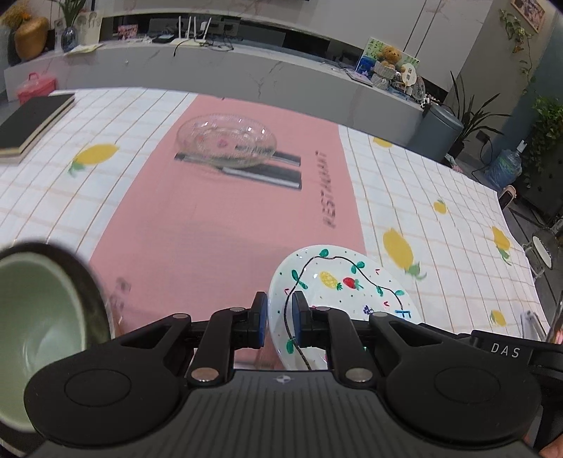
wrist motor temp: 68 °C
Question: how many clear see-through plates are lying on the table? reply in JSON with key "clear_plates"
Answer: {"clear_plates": 1}

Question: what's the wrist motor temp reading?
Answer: The wrist motor temp reads 68 °C.

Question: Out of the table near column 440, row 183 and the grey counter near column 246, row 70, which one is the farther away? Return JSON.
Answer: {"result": "grey counter"}

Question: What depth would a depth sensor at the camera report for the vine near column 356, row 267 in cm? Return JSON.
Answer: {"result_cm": 21.3}

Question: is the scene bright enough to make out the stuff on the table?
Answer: Yes, the table is well lit and the things on it are easy to make out.

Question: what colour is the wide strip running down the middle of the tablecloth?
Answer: The strip is pink.

